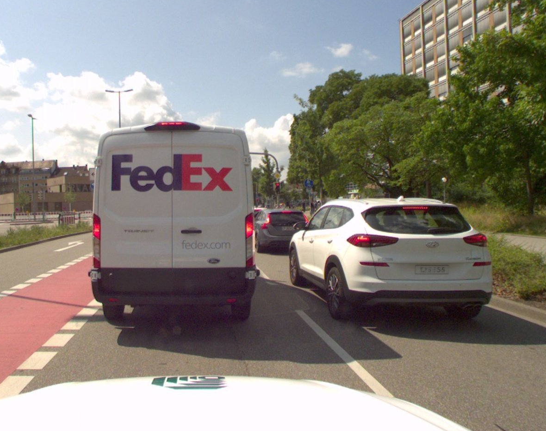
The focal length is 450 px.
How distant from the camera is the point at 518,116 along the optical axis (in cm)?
739

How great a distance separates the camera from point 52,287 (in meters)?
7.99

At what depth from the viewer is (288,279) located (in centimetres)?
953

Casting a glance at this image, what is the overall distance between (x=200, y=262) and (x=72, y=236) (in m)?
19.1

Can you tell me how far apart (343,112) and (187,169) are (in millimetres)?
59099

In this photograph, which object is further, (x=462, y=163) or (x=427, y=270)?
(x=462, y=163)

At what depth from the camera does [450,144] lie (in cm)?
1936

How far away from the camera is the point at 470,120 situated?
59.8 feet

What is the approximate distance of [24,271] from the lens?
32.7 ft

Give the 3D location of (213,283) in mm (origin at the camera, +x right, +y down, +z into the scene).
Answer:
(-737, 776, 5188)

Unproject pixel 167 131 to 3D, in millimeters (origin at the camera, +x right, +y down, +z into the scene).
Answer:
(-1310, -998, 5231)

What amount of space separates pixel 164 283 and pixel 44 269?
692cm

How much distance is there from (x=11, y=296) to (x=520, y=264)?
350 inches

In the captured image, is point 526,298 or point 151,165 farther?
point 526,298

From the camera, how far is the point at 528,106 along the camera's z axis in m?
7.24

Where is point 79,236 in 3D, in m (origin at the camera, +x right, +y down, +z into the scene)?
(-10.26, 1.09, 22.00)

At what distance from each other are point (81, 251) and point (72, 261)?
8.60 feet

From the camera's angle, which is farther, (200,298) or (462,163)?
(462,163)

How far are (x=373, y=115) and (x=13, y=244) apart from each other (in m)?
25.7

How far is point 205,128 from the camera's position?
528 cm

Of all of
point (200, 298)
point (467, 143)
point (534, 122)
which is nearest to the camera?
point (200, 298)

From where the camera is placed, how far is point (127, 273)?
5.05 m

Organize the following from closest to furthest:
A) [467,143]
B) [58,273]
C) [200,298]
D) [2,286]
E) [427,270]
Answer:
[200,298], [427,270], [2,286], [58,273], [467,143]
